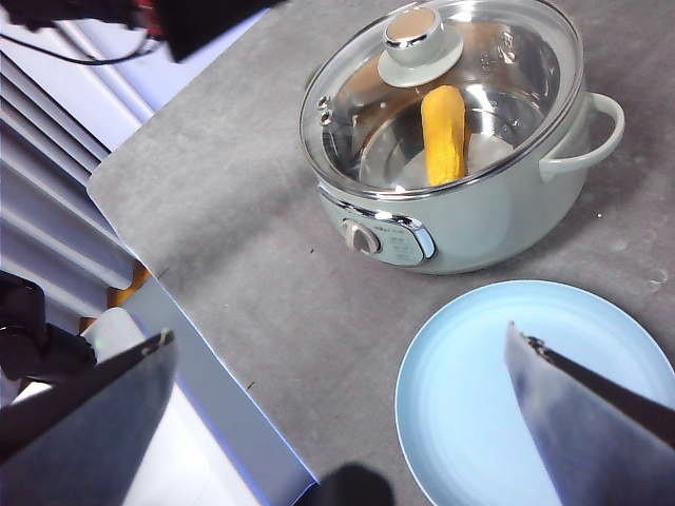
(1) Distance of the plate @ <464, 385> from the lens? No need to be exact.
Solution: Approx. 39 cm
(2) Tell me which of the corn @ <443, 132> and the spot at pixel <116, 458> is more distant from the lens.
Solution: The corn @ <443, 132>
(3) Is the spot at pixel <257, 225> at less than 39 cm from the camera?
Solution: No
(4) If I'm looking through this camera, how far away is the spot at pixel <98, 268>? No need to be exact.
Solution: Approx. 167 cm
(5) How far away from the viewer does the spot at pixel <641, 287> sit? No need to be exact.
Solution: Approx. 39 cm
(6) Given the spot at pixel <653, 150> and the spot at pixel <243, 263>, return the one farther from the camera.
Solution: The spot at pixel <243, 263>
